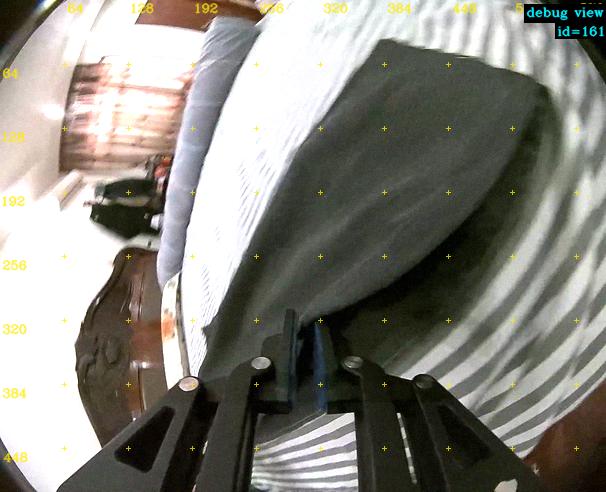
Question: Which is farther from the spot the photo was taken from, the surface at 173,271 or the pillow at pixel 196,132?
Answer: The surface at 173,271

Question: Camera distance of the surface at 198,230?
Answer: ~0.72 m

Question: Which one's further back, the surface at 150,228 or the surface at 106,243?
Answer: The surface at 150,228

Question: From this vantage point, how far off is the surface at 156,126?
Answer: ~2.50 m

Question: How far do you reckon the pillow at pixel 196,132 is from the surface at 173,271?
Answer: ~0.78 m

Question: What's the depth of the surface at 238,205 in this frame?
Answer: ~0.34 m

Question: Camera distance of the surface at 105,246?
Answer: ~1.71 m

